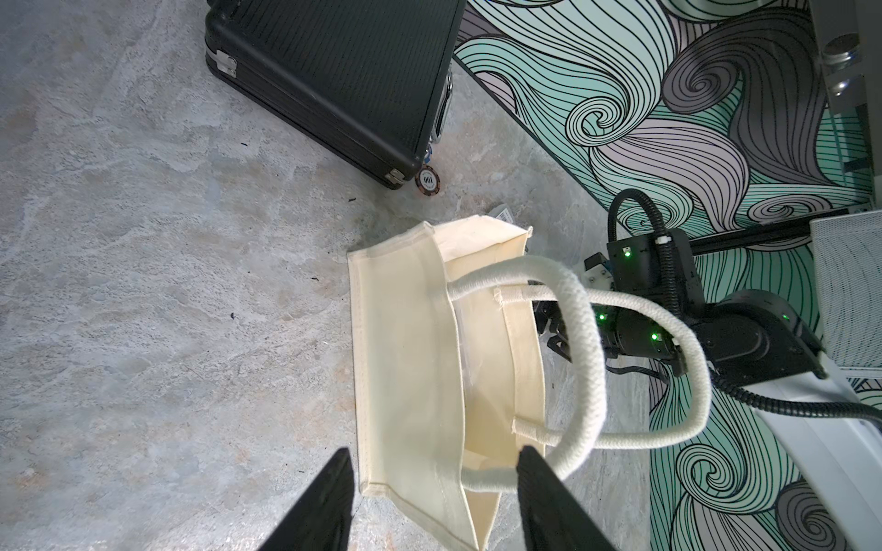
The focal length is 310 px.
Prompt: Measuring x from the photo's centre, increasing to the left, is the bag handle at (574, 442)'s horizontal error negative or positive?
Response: Negative

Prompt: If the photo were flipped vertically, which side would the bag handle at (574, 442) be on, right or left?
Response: Right

